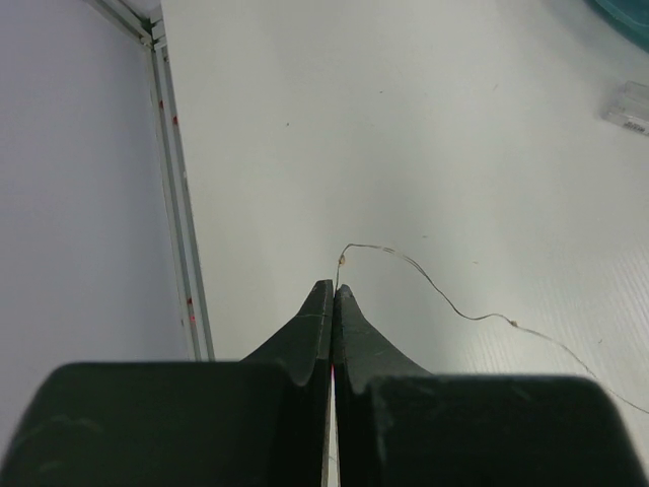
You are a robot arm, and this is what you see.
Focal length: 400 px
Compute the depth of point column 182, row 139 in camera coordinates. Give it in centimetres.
50.9 cm
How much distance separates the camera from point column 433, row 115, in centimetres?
40.9 cm
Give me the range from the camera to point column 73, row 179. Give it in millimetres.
418 mm
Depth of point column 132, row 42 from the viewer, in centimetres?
58.7 cm
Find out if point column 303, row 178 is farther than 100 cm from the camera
No
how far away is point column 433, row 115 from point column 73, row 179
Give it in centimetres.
38.6 cm
